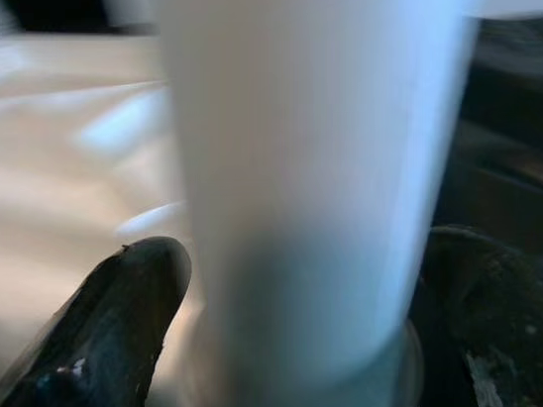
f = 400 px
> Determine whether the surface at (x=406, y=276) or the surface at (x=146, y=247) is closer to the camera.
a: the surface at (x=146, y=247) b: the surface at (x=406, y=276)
b
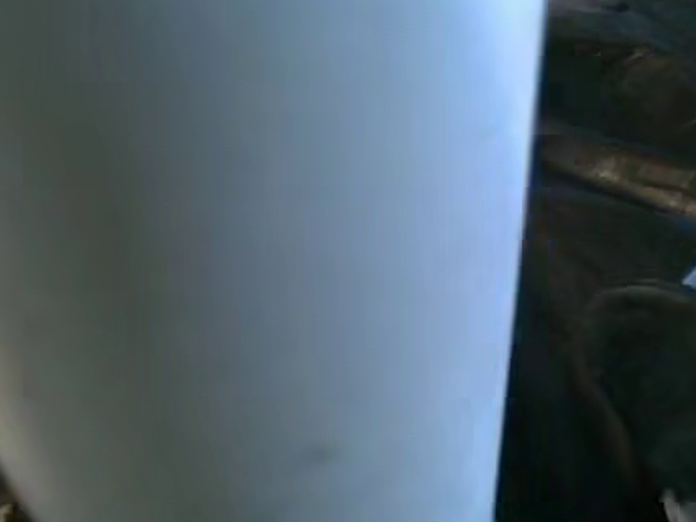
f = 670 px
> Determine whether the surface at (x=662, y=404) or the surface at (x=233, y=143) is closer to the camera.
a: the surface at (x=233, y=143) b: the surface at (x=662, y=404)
a
